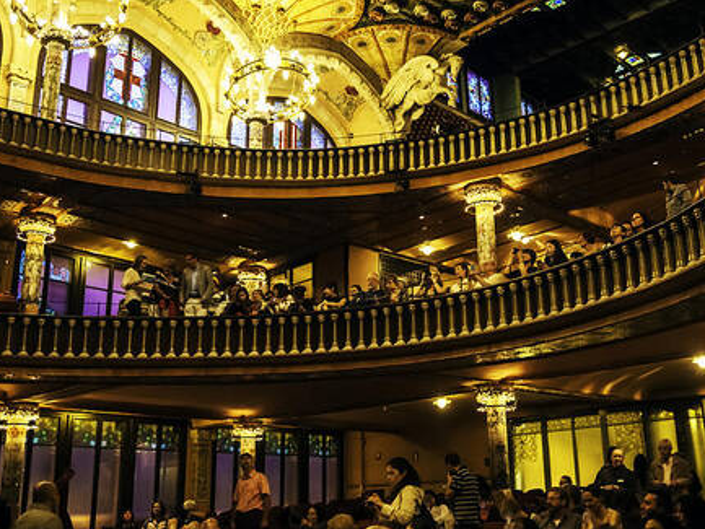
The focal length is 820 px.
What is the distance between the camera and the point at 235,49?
2021 centimetres

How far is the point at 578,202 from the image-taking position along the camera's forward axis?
59.4 ft

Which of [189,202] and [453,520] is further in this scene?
[189,202]

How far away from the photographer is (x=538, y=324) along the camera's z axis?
1311 cm

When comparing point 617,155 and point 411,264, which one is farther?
point 411,264

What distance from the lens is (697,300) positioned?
416 inches

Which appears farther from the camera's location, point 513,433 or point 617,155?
point 513,433

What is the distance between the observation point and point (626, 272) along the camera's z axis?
11821 millimetres

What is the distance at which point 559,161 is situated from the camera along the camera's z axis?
16.0 metres

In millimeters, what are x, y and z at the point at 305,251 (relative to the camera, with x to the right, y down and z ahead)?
(-1192, -332, 20850)

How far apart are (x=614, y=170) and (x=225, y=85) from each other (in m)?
9.47

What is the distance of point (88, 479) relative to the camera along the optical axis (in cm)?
1867

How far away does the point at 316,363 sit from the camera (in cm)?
1516

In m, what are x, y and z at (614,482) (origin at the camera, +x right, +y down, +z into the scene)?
(3.02, 2.52, 9.27)

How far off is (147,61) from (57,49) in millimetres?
3057

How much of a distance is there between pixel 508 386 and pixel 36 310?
29.9ft

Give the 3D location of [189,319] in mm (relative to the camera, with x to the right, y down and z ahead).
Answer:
(-3030, 1033, 15433)

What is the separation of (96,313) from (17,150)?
5.46 meters

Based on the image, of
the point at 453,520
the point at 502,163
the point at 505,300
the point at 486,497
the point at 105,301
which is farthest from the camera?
the point at 105,301

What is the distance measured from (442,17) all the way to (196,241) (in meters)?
8.42

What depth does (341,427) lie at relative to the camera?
23.0 m

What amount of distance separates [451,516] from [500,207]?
1017 cm

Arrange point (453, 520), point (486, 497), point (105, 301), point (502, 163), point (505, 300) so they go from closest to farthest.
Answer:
point (453, 520), point (486, 497), point (505, 300), point (502, 163), point (105, 301)
